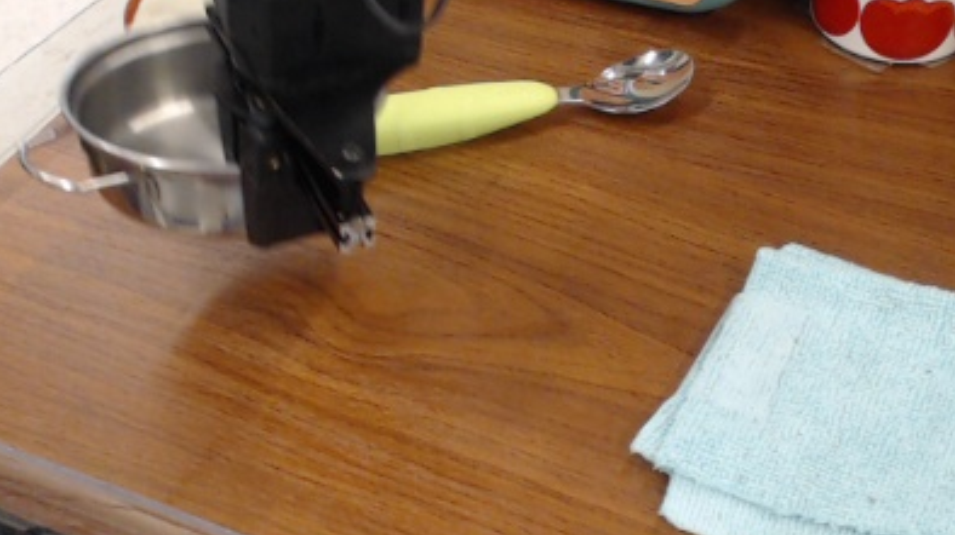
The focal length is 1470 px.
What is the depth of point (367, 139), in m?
0.381
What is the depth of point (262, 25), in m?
0.374
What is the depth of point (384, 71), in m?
0.400
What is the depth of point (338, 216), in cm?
38.7
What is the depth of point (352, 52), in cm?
39.4
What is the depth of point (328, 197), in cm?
39.1
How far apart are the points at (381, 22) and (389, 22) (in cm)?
0.2
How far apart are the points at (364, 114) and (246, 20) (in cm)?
3.9
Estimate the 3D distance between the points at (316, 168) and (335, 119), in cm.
1.9
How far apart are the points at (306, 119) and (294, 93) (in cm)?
1.1
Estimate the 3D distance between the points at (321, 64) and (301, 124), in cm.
2.0
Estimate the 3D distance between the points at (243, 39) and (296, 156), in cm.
3.4
